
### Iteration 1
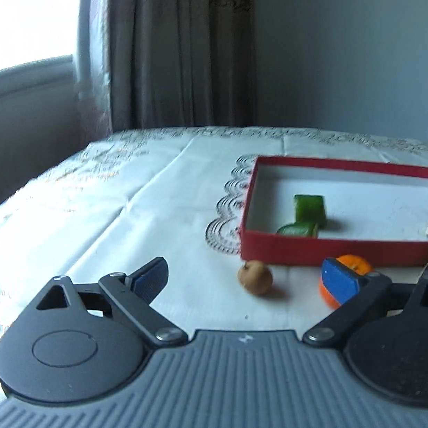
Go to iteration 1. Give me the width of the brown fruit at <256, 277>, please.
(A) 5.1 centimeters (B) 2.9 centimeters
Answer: B

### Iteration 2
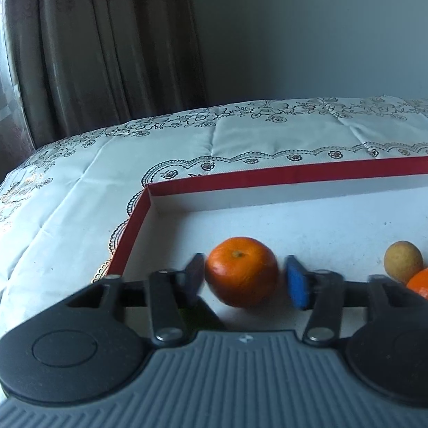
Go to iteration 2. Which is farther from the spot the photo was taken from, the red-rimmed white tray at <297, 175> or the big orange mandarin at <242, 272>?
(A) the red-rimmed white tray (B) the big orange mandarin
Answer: A
